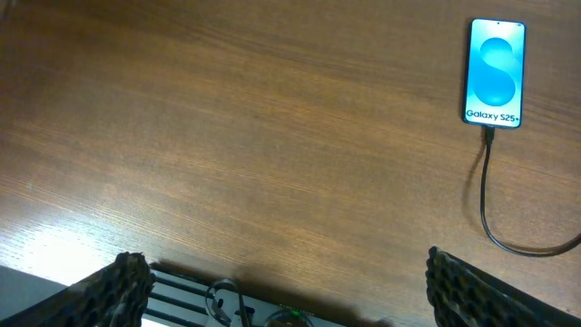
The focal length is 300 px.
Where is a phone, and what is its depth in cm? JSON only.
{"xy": [495, 62], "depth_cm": 41.0}
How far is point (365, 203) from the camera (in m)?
0.397
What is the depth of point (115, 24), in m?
0.448
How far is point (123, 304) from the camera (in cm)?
8.1
